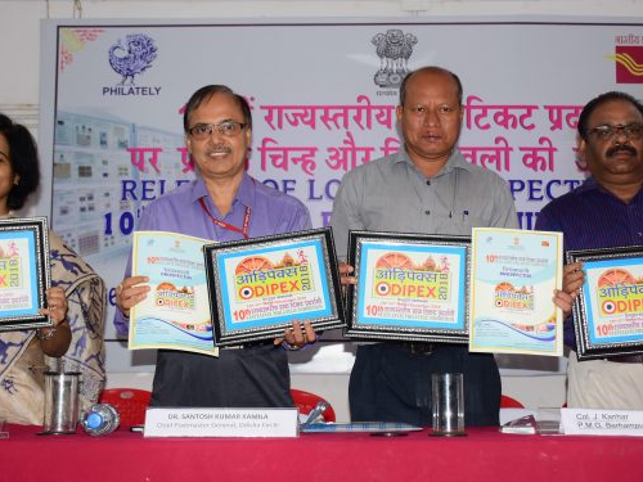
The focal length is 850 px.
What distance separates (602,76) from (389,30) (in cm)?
140

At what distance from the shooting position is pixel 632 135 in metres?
3.62

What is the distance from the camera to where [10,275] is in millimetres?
2952

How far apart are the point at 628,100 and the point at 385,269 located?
1509 mm

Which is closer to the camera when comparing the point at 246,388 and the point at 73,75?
the point at 246,388

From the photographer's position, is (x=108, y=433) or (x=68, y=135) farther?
(x=68, y=135)

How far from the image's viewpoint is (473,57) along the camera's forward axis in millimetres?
5458

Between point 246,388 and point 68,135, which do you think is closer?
point 246,388

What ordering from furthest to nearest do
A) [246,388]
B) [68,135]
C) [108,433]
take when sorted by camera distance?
[68,135] → [246,388] → [108,433]

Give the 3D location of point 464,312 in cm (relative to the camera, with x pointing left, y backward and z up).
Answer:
(-49, -290, -25)

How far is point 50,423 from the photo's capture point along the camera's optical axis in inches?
101

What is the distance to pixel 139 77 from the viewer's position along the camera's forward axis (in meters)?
5.48

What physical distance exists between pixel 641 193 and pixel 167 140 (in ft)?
9.87

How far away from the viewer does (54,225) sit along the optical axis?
539 cm

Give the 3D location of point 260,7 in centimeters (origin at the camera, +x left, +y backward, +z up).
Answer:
(41, -568, 156)

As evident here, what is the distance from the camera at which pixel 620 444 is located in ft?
7.51

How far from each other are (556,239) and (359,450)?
1.10m

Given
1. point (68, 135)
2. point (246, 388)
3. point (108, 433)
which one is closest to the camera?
point (108, 433)

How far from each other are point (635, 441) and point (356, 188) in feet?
5.59

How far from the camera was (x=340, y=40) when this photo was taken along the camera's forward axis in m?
5.50

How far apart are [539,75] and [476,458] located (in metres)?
3.70

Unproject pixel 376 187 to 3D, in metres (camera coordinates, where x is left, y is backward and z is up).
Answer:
(-0.23, -3.64, 0.23)

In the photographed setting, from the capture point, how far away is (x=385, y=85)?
5.47m
